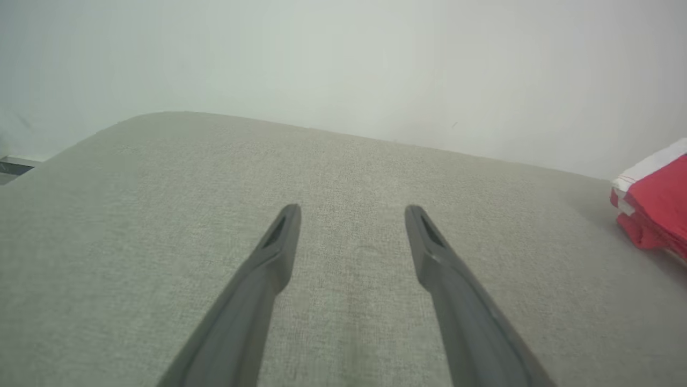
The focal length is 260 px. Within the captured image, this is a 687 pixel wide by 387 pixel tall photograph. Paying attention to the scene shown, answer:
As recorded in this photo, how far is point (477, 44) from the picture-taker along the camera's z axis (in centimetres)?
48.3

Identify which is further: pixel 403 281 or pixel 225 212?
pixel 225 212

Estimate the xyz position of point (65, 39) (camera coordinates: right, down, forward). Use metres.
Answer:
(-0.582, -0.340, 0.494)

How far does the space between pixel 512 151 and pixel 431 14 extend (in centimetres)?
35.7

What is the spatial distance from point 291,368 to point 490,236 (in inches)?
7.98

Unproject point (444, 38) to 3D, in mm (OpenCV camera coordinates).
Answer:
(188, -310, 481)

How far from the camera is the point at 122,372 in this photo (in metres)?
0.13

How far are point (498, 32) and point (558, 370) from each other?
0.55 meters

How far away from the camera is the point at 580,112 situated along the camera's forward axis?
547 mm

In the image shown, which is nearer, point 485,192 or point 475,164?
point 485,192

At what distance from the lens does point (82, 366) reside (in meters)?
0.13

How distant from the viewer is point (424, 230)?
0.301 ft

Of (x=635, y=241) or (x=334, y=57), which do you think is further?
(x=334, y=57)

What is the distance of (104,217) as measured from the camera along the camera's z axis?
20.4 centimetres

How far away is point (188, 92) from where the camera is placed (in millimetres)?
555

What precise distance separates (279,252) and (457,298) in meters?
0.05

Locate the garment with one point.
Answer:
(657, 201)

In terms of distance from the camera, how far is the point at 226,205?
22.9cm
